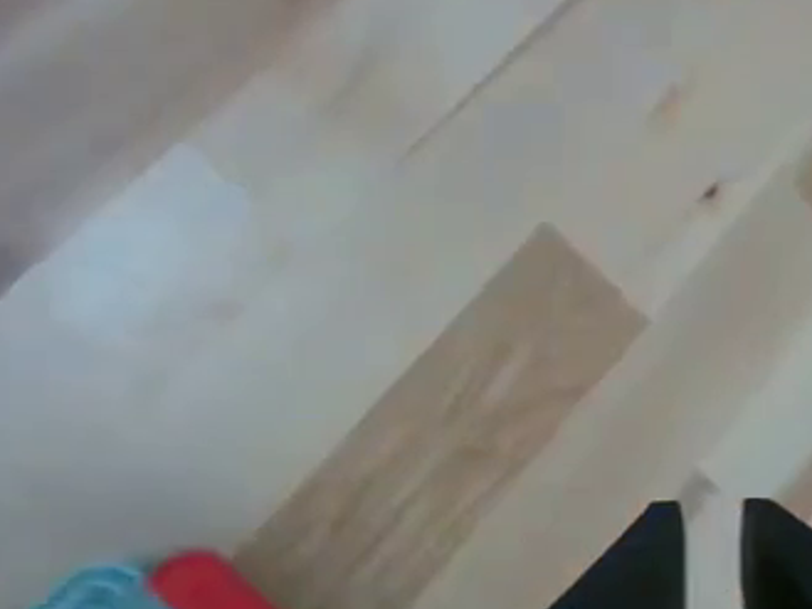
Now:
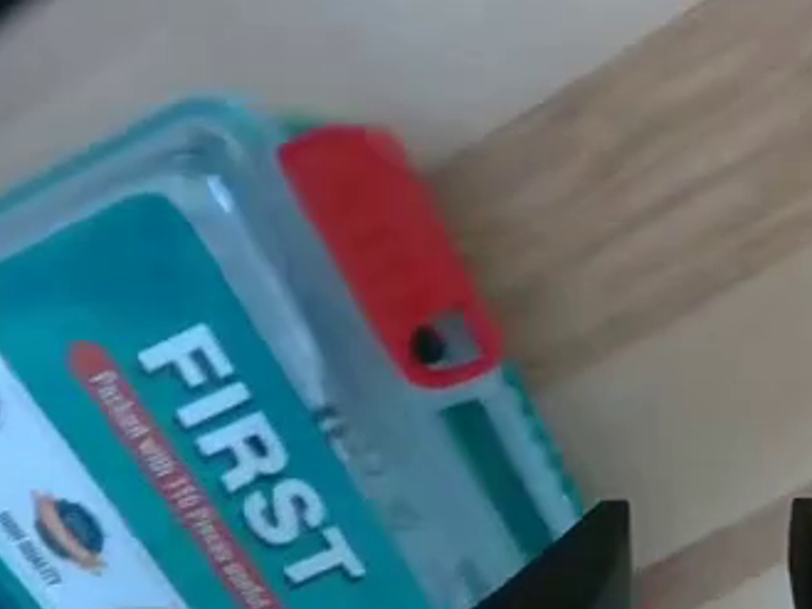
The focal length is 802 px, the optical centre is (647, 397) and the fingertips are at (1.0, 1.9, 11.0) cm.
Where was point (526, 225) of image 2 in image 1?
[306, 569]
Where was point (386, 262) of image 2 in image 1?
out of view
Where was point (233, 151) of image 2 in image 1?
[117, 592]
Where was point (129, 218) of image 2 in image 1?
out of view
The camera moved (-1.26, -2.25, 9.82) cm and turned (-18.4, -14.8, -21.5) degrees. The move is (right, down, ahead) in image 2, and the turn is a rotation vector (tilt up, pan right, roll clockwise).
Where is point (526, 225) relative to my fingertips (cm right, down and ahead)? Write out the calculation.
Match in image 1: (306, 569)
Lens distortion: small, but there's too little parallax to triangulate reliably
Estimated depth ≈ 14.8 cm
Right of the camera = (x - centre x) * depth / focal length = (526 - 647) * 14.8 / 802 = -2.2 cm
Down from the camera = (y - centre y) * depth / focal length = (225 - 397) * 14.8 / 802 = -3.2 cm
Offset = (right, down, depth) - fingertips = (-2.2, -3.2, 14.8) - (1.0, 1.9, 11.0) = (-3.2, -5.1, 3.8) cm
Is that point where the fingertips would close? no
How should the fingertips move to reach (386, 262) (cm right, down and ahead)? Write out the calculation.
Match in image 1: out of view, so can't triangulate
Estimated depth ≈ 11.0 cm
Right of the camera = (x - centre x) * depth / focal length = (386 - 647) * 11.0 / 802 = -3.6 cm
Down from the camera = (y - centre y) * depth / focal length = (262 - 397) * 11.0 / 802 = -1.9 cm
Offset = (right, down, depth) - fingertips = (-3.6, -1.9, 11.0) - (1.0, 1.9, 11.0) = (-4.6, -3.8, 0.0) cm
Is that point where the fingertips would close? no
